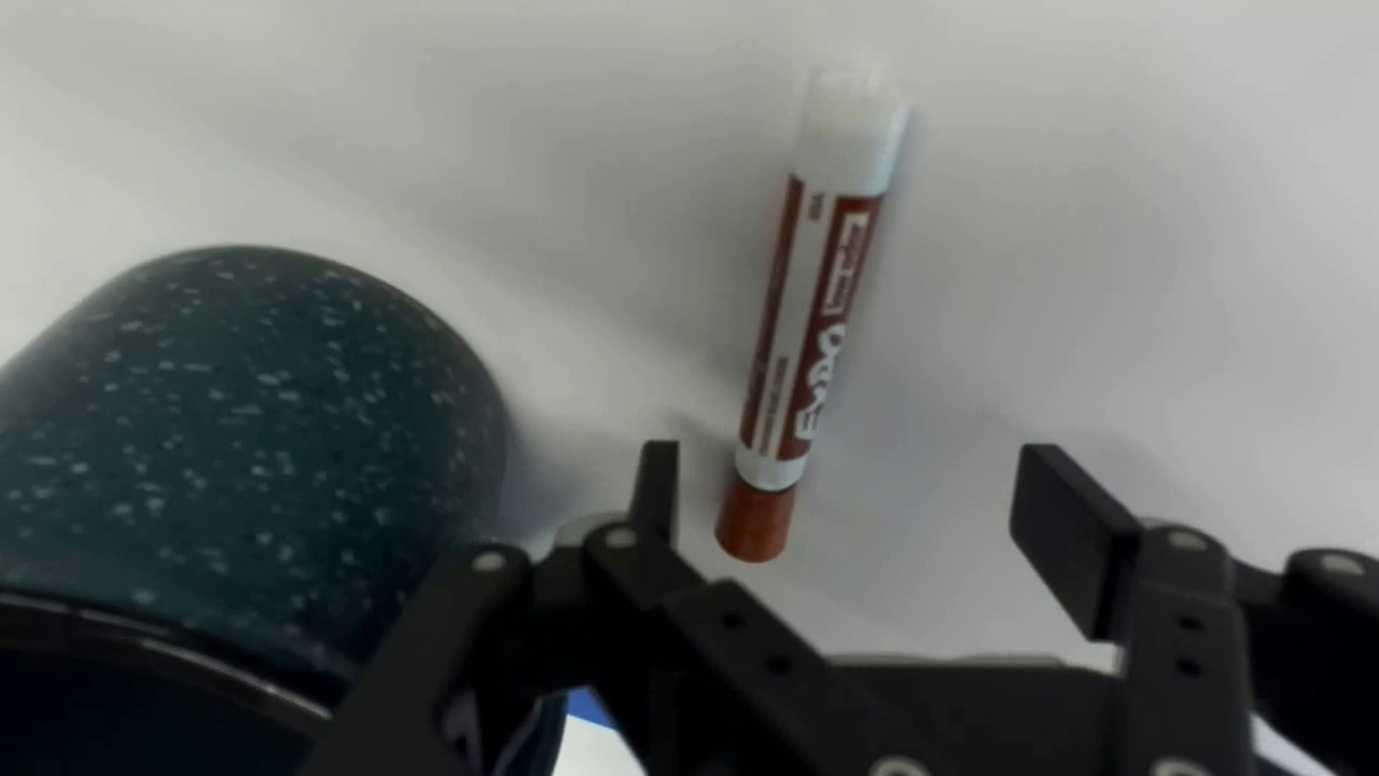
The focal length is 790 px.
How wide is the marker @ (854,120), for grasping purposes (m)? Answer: about 0.017 metres
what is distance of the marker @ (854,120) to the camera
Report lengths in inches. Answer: about 5.5 inches
